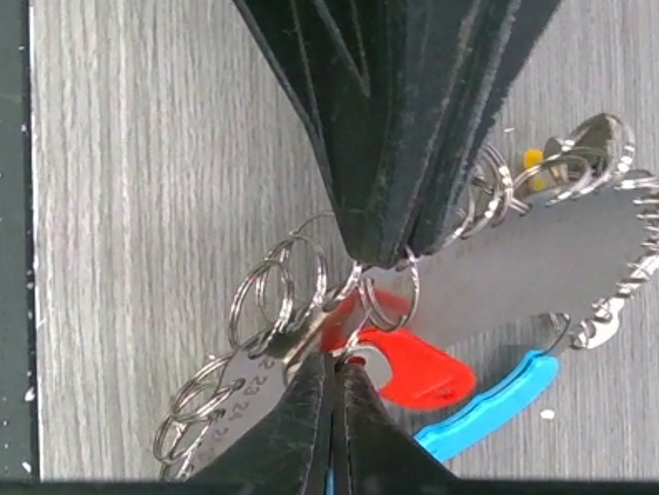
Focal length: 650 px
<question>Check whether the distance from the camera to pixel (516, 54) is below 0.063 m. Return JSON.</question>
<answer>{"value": false}</answer>
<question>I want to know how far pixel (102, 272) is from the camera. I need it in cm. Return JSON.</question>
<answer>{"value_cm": 22}</answer>
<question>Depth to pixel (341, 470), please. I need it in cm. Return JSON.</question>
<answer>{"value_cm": 9}</answer>
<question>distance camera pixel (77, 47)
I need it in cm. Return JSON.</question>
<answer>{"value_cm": 23}</answer>
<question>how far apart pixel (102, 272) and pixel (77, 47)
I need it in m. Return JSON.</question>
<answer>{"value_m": 0.08}</answer>
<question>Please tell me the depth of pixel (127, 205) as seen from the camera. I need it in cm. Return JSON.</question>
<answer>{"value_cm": 23}</answer>
